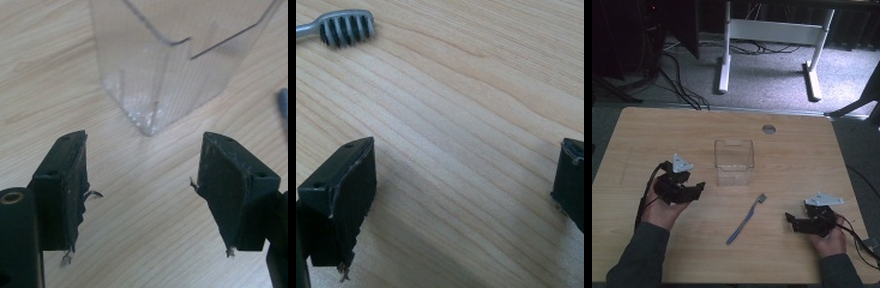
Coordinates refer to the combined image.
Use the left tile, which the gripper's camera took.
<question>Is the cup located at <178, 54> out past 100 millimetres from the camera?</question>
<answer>Yes</answer>
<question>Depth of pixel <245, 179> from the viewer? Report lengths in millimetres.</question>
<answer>77</answer>
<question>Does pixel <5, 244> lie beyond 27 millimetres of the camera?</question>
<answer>Yes</answer>
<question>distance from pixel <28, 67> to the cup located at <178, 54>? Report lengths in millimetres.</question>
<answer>178</answer>
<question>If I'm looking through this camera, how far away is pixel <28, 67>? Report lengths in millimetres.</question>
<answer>256</answer>
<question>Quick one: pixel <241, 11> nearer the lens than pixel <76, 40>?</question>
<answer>Yes</answer>
